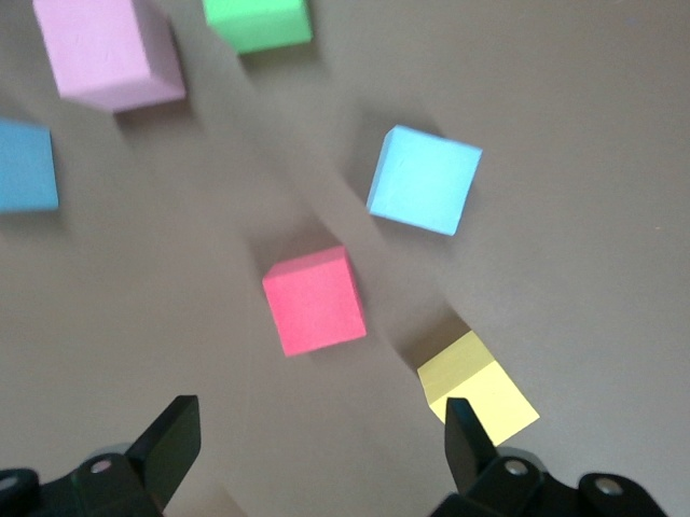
Of the green cube @ (x=254, y=26) and the yellow block, the fingertips are closer to the yellow block.
With the gripper as reference, the pink cube @ (x=111, y=47) sits to the left.
For the arm to point straight at the pink cube @ (x=111, y=47), its up/down shift in the gripper's own frame is 190 mm up.
Ignoring sideways offset, the pink cube @ (x=111, y=47) is ahead of the fingertips along the gripper's axis by 118 mm.
